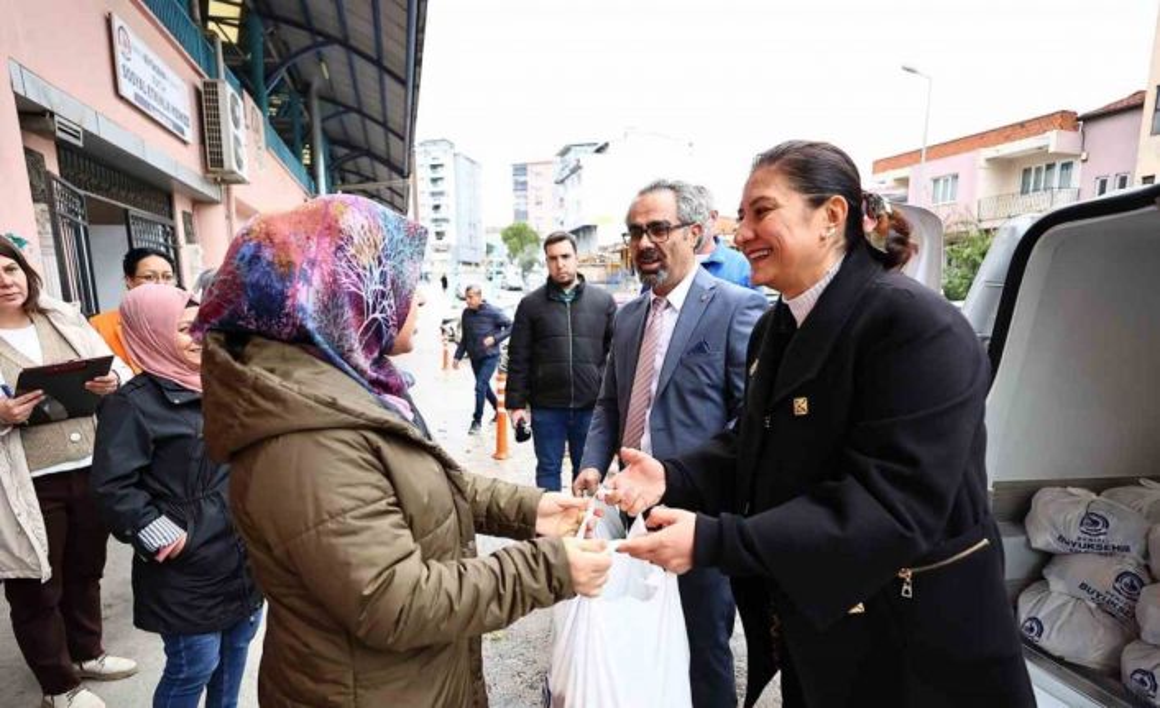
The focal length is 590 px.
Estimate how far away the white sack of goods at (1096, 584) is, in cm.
206.8
